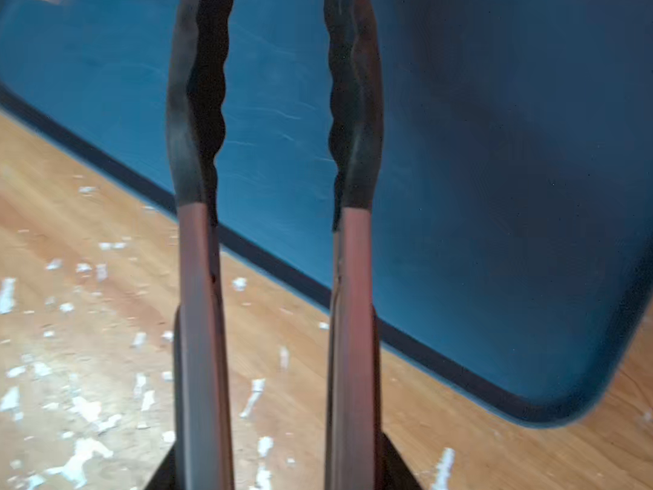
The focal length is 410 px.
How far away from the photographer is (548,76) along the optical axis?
0.732ft

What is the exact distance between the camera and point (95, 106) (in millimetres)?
218

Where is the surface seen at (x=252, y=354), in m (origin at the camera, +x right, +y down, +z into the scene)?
(-0.041, 0.054, 0.220)

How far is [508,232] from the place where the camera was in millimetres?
221

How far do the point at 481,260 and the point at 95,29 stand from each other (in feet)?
0.81

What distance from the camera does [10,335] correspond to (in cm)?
21.6

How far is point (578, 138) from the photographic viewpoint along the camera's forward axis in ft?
0.73

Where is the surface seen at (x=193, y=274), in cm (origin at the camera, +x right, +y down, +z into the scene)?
(-2.6, 0.5, 7.5)

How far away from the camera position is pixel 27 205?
219 millimetres

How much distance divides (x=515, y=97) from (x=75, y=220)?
250 mm

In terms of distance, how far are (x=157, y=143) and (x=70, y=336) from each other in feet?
0.37

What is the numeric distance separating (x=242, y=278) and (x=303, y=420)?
7.7 cm

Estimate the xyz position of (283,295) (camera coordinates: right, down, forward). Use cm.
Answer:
(-2.5, 2.5, 22.1)

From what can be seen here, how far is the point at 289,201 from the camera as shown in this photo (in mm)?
219

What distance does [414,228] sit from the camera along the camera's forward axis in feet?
0.72

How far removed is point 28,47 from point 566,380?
341 millimetres

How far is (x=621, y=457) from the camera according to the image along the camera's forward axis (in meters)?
0.22

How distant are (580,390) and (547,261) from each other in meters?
0.06
